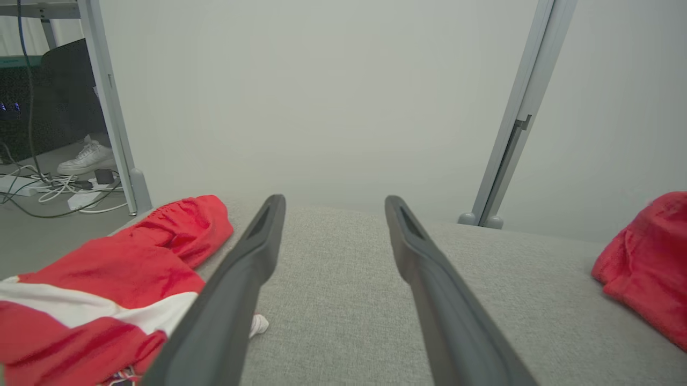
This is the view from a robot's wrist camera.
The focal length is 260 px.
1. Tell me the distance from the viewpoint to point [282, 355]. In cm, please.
20.1 cm
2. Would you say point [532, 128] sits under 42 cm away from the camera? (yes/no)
no
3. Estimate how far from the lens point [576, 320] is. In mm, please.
241 mm
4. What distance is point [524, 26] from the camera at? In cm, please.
50.9 cm
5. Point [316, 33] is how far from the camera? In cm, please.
56.8 cm
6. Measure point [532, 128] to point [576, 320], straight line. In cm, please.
48.4 cm
